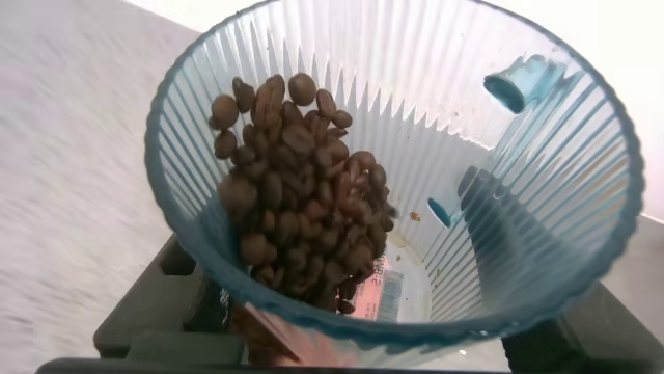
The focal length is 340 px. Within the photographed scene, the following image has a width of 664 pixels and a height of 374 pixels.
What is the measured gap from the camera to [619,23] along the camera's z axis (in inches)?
13.12

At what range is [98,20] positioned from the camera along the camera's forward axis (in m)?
0.32

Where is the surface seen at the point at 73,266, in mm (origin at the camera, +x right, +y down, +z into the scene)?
(-178, 52, 231)

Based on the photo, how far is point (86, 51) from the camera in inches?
11.74

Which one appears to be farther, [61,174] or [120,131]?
[120,131]

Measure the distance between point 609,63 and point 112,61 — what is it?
1.685 feet

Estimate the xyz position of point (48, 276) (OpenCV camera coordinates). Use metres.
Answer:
(-0.188, 0.058, 0.222)

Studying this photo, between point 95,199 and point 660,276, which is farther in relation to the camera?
point 660,276

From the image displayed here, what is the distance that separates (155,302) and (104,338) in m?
0.01

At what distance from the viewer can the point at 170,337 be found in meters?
0.06

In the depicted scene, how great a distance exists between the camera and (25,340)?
205mm

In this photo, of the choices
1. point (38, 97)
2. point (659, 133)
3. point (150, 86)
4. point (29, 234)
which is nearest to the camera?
point (29, 234)

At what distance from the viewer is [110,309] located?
23.1 centimetres

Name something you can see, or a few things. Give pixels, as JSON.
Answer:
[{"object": "cup", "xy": [520, 187]}]

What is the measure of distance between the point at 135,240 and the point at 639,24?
506mm

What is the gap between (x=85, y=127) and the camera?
0.27m

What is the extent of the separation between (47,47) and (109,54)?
4.5cm

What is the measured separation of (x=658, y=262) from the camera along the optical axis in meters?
0.49
